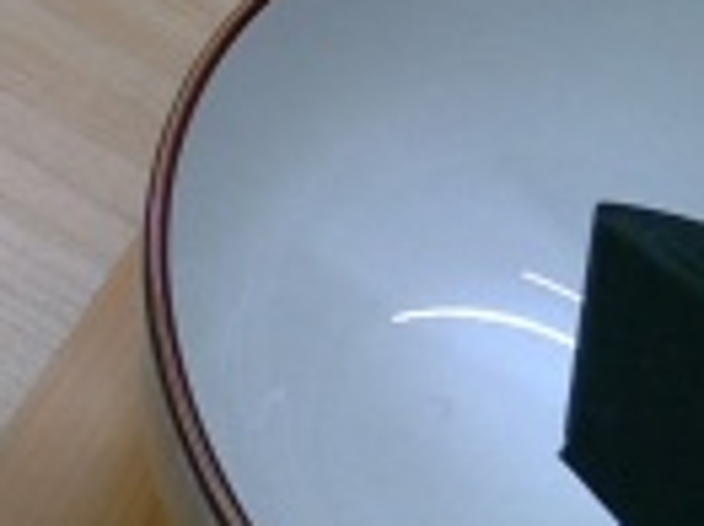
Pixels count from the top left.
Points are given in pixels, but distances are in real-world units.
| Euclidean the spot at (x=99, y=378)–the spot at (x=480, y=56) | 7.3 cm |
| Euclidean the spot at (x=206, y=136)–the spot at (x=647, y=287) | 5.7 cm |
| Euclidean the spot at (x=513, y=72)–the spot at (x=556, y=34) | 0.7 cm |
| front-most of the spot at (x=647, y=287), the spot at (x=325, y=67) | the spot at (x=647, y=287) |
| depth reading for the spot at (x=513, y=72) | 16.7 cm |
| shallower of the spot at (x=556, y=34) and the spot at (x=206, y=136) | the spot at (x=206, y=136) |
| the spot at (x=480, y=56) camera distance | 16.4 cm |
